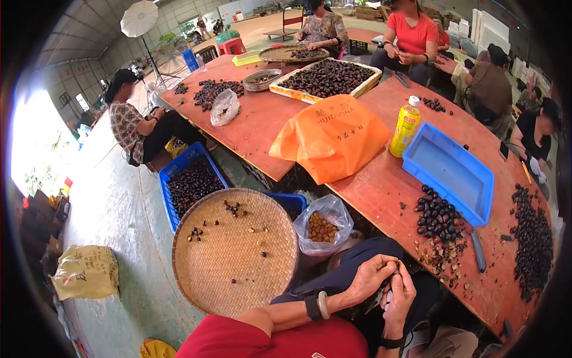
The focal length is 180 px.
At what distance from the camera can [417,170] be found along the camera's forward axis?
1.445 feet

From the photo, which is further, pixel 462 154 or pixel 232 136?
pixel 232 136

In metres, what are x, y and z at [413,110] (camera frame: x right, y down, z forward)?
(0.335, -0.180, 0.397)

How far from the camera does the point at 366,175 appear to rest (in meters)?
0.510

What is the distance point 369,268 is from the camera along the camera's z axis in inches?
12.17

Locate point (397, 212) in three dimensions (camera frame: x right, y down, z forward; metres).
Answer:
(0.285, 0.097, 0.427)

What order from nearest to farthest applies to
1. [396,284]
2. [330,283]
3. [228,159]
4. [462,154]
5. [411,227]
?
[396,284], [330,283], [411,227], [462,154], [228,159]

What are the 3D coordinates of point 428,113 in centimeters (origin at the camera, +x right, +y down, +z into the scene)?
(60.0, -27.5, 59.9)

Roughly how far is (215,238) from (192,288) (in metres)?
0.260

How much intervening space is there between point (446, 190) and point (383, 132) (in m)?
0.281

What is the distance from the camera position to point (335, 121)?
0.533 m

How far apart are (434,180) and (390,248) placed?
0.252 meters

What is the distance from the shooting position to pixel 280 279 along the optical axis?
1.969 feet

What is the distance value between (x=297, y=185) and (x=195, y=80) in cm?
125.8

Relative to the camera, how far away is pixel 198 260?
0.675 m

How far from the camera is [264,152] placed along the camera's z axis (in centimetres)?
66.8

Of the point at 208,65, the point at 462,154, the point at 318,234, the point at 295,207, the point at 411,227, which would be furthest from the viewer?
the point at 208,65

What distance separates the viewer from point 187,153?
46.20 inches

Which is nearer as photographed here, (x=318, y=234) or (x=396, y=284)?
(x=396, y=284)

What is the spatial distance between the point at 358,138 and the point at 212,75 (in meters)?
1.309

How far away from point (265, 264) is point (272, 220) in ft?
0.618

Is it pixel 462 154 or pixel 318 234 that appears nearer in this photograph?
pixel 462 154

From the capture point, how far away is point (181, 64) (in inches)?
88.89
